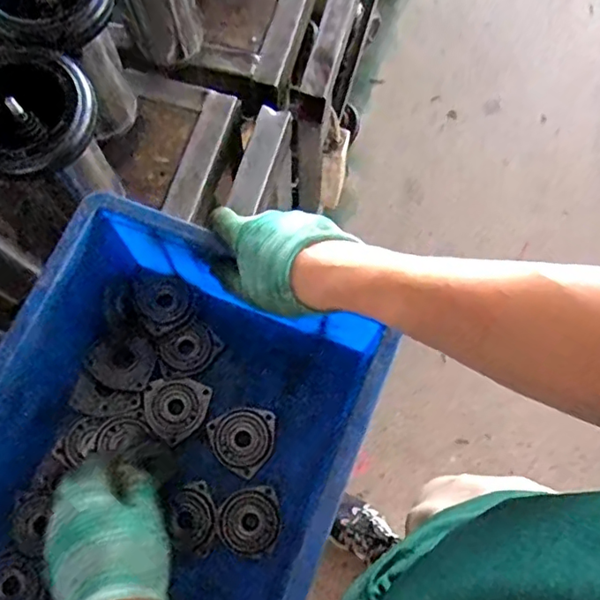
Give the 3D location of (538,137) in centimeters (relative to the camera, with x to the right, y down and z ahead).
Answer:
(70.6, -48.2, 166.7)

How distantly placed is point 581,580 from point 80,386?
0.460 meters

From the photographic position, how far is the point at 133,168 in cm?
66.9

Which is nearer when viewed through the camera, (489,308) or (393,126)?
(489,308)

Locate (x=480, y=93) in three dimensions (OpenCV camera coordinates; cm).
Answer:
(50.1, -57.4, 156.4)

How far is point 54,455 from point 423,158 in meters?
1.399

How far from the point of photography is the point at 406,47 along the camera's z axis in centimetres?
155.6

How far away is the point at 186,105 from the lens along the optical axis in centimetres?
68.7

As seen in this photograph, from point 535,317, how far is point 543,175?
1370mm

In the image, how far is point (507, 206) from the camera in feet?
5.105

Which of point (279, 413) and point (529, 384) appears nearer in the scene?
point (529, 384)

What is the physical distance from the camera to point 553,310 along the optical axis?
0.339 metres

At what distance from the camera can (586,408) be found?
0.349 m

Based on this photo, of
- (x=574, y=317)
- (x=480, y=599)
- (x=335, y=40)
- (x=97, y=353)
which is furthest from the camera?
(x=335, y=40)

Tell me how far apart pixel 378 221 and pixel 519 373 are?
1.080m

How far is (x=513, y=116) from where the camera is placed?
1.604 m

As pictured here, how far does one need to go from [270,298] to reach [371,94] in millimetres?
1297

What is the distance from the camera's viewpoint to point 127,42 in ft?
2.215

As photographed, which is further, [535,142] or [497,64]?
[535,142]

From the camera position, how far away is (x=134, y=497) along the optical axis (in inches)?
16.90

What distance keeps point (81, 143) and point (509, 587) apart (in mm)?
458

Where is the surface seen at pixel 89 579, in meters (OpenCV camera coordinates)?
(-0.145, 0.192, 0.388)

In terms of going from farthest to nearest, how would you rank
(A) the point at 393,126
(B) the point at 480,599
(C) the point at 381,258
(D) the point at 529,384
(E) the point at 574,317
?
1. (A) the point at 393,126
2. (C) the point at 381,258
3. (D) the point at 529,384
4. (E) the point at 574,317
5. (B) the point at 480,599
